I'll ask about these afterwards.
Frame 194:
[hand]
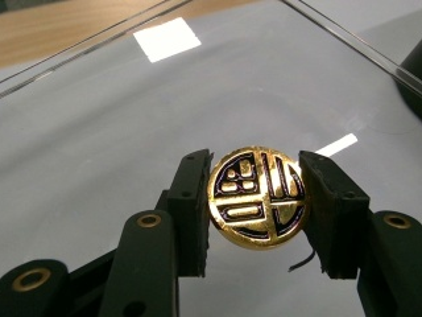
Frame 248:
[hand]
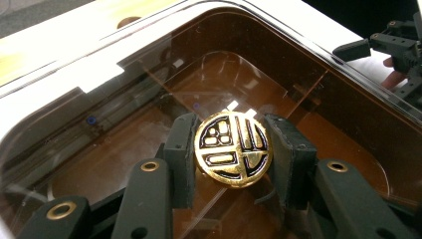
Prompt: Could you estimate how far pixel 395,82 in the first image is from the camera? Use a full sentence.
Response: Relative to the camera, pixel 395,82 in the first image sits at a depth of 21.1 cm.

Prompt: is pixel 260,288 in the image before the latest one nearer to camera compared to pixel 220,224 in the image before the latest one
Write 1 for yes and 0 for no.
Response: 0

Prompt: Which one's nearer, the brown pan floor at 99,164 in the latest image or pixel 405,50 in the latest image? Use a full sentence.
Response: Of the brown pan floor at 99,164 in the latest image and pixel 405,50 in the latest image, the lower depth value goes to the brown pan floor at 99,164 in the latest image.

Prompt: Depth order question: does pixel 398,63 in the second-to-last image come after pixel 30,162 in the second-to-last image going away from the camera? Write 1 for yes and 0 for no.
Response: 1

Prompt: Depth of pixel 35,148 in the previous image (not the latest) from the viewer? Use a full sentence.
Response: The camera sees pixel 35,148 in the previous image (not the latest) at a depth of 17.4 cm.

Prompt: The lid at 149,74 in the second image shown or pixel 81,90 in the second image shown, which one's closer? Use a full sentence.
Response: For pixel 81,90 in the second image shown versus the lid at 149,74 in the second image shown, closer to the camera is pixel 81,90 in the second image shown.

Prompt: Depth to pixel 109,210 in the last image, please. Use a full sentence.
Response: Pixel 109,210 in the last image is at a depth of 6.6 cm.

